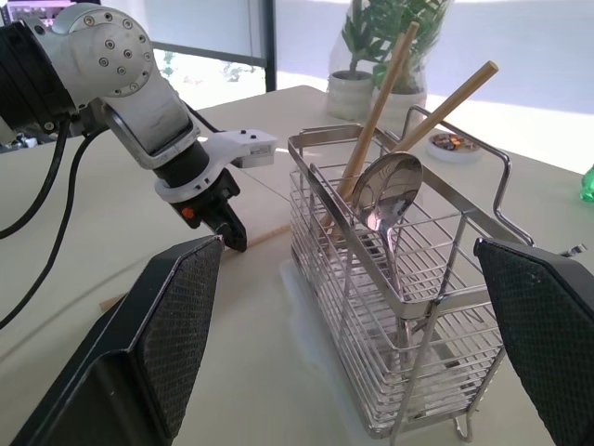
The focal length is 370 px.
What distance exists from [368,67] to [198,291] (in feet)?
2.306

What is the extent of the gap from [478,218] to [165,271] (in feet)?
0.659

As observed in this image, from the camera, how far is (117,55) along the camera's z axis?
0.801 feet

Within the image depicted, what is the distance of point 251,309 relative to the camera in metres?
0.336

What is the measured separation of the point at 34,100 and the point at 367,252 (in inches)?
8.93

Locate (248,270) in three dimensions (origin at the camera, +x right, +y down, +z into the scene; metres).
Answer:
(-0.045, 0.049, 0.377)

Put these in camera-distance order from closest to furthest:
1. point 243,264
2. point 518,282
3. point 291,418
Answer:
point 518,282 → point 291,418 → point 243,264

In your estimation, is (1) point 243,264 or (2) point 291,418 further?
(1) point 243,264

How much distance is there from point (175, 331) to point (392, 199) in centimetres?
16.5

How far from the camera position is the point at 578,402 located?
6.4 centimetres

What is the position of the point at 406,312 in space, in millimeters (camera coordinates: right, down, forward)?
(52, 41, 167)

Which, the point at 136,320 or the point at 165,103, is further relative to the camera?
the point at 165,103

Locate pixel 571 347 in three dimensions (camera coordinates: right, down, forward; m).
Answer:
(0.050, 0.022, 0.065)

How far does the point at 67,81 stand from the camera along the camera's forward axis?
0.234 metres

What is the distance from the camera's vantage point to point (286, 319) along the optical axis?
327mm

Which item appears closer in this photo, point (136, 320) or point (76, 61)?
point (136, 320)

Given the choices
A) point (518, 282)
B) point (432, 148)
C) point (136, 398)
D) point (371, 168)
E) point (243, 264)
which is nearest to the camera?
point (136, 398)

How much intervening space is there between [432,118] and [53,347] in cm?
34.6

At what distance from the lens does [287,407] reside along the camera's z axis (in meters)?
0.260

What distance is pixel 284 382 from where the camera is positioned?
276 millimetres

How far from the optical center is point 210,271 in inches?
3.66

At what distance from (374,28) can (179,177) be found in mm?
516

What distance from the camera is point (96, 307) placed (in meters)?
0.337
